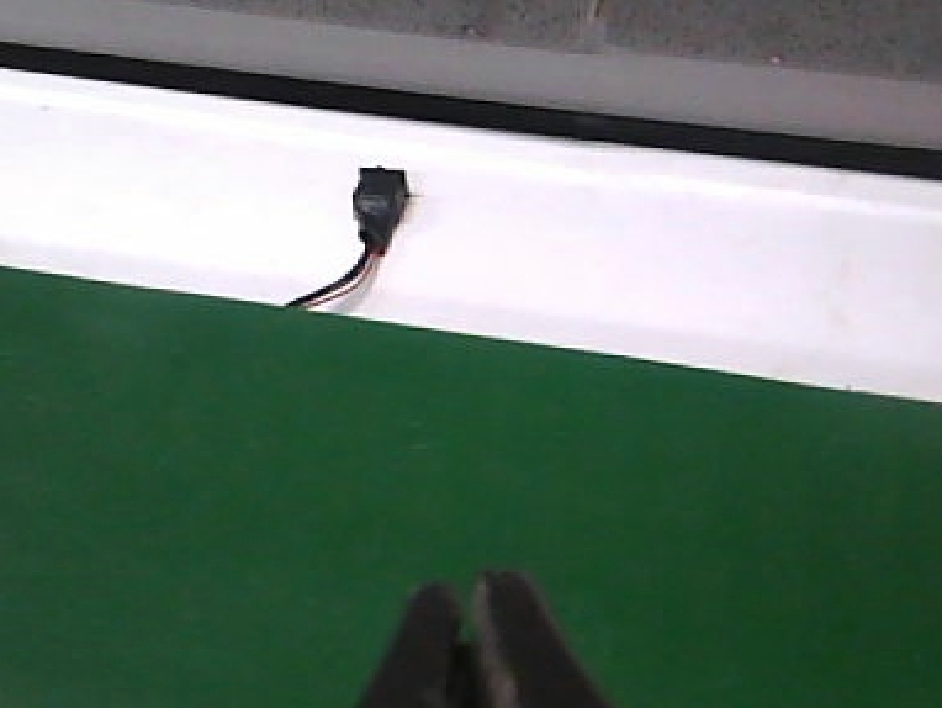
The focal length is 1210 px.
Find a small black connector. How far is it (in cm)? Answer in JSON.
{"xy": [380, 193], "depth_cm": 50.3}
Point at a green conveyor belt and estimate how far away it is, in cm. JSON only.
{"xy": [935, 645], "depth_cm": 30.4}
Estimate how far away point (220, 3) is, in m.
0.528
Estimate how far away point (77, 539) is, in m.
0.345
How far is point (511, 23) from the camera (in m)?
0.490
